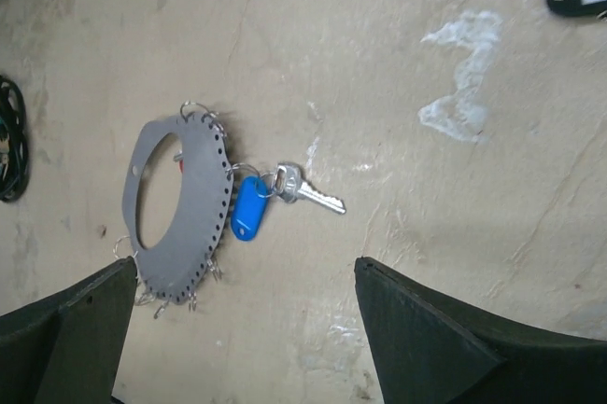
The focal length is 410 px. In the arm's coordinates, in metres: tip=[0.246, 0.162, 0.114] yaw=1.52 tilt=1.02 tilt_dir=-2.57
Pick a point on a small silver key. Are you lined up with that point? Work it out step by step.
Small silver key: pixel (291, 188)
Going straight down, the gripper lands at: (372, 228)
Error right in the image ≈ -0.052 m
Error up in the image ≈ 0.019 m
Image right, in the arm's axes = (cos(yaw), sin(yaw)) = (cos(1.52), sin(1.52)) = (0.051, 0.999)
Image up, in the arm's axes = (-sin(yaw), cos(yaw)) = (-0.999, 0.051)
Move = error right × image right + error up × image up = -0.052 × (0.051, 0.999) + 0.019 × (-0.999, 0.051) = (-0.022, -0.051) m
New position = tip + move = (0.246, 0.162) + (-0.022, -0.051) = (0.224, 0.111) m
Length of the move = √((-0.022)² + (-0.051)²) = 0.056 m
Lined up (within 0.02 m)? 0.056 ≥ 0.02, so no
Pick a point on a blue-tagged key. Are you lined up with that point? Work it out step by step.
Blue-tagged key: pixel (253, 189)
Going straight down, the gripper lands at: (372, 228)
Error right in the image ≈ -0.077 m
Error up in the image ≈ 0.018 m
Image right, in the arm's axes = (cos(yaw), sin(yaw)) = (cos(1.52), sin(1.52)) = (0.051, 0.999)
Image up, in the arm's axes = (-sin(yaw), cos(yaw)) = (-0.999, 0.051)
Move = error right × image right + error up × image up = -0.077 × (0.051, 0.999) + 0.018 × (-0.999, 0.051) = (-0.022, -0.076) m
New position = tip + move = (0.246, 0.162) + (-0.022, -0.076) = (0.224, 0.086) m
Length of the move = √((-0.022)² + (-0.076)²) = 0.079 m
Lined up (within 0.02 m)? 0.079 ≥ 0.02, so no
